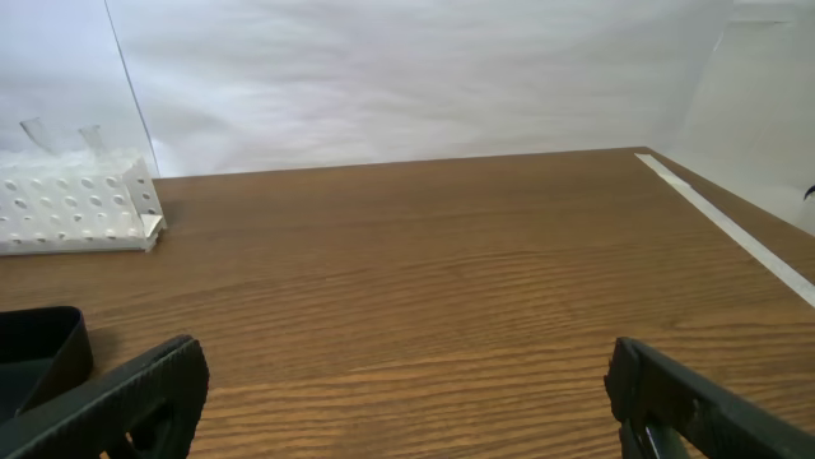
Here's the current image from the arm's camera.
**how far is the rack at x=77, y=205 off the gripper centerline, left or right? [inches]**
13.3 inches left

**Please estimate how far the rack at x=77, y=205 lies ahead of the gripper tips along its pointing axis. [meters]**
roughly 0.260 meters

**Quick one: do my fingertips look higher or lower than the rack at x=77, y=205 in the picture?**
lower

